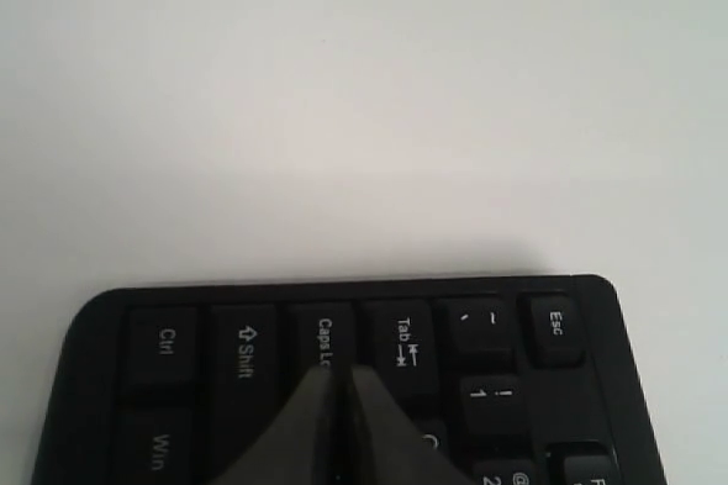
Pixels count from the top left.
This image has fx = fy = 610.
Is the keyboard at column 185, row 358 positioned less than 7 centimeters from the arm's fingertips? yep
